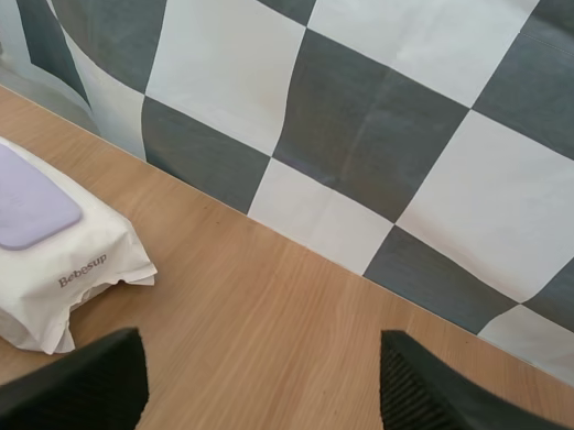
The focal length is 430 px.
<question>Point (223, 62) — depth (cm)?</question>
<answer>approximately 43.6 cm</answer>
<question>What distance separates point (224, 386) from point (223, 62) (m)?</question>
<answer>approximately 0.310 m</answer>
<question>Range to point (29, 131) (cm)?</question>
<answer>approximately 50.7 cm</answer>
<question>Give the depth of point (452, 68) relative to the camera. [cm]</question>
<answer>approximately 34.6 cm</answer>
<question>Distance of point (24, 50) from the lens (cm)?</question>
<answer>approximately 53.7 cm</answer>
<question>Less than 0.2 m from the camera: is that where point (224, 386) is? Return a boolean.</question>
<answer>false</answer>
